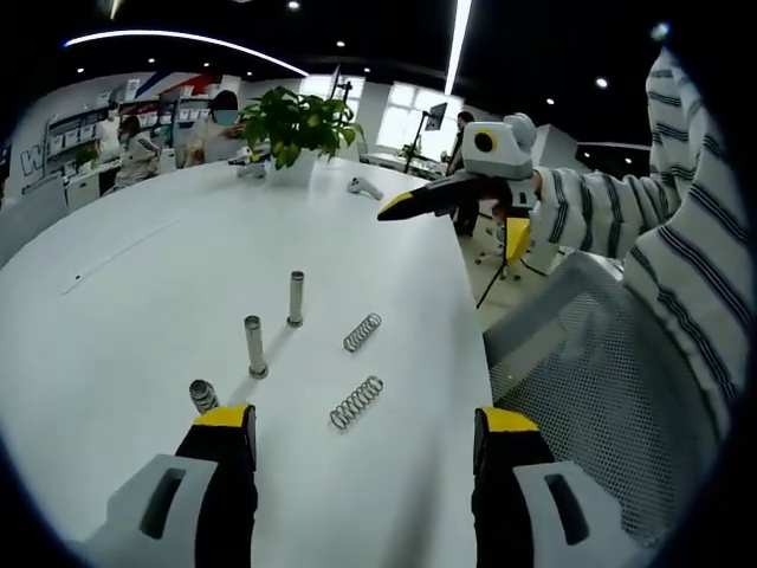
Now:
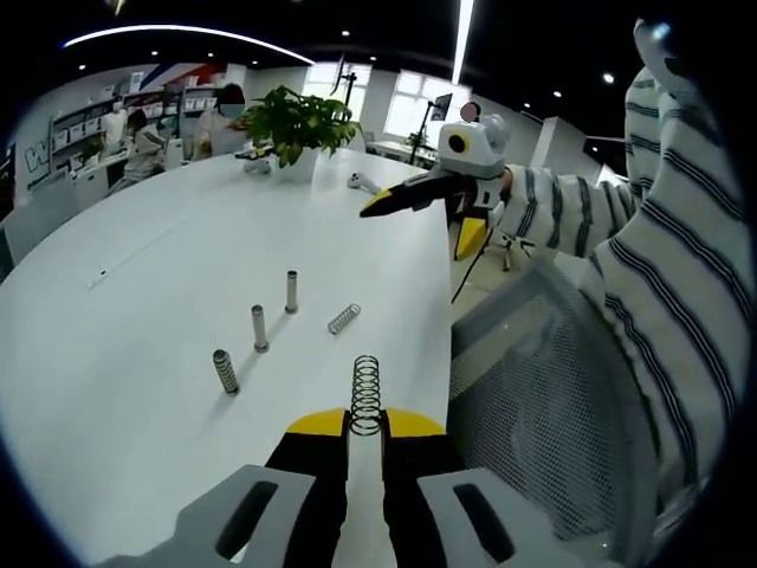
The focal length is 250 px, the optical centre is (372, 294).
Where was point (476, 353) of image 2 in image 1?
[515, 361]
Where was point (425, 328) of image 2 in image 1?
[455, 339]
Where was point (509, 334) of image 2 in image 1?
[550, 340]
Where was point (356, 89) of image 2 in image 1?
[350, 100]
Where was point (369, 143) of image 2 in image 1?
[362, 154]
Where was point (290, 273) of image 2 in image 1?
[294, 274]
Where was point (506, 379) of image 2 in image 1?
[552, 391]
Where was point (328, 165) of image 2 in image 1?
[324, 171]
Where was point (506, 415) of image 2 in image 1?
[557, 432]
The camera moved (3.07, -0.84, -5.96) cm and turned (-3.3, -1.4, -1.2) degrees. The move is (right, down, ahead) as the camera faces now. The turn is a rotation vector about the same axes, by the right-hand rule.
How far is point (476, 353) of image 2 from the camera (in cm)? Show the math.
Match in image 1: (515, 361)
Lens distortion: too large to triangulate
Estimated depth: about 32.5 cm
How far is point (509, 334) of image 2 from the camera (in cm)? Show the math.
Match in image 1: (550, 340)
Lens distortion: too large to triangulate
Estimated depth: about 29.0 cm
